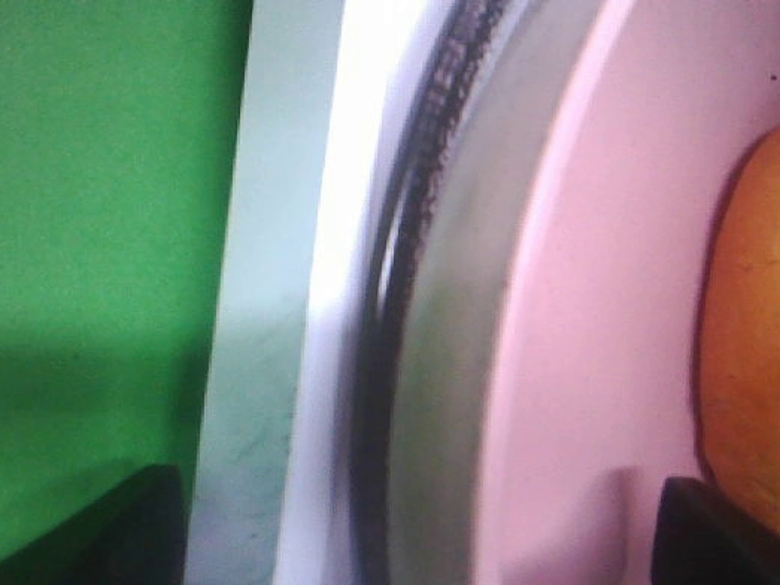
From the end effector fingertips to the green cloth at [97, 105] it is 9.0 centimetres.
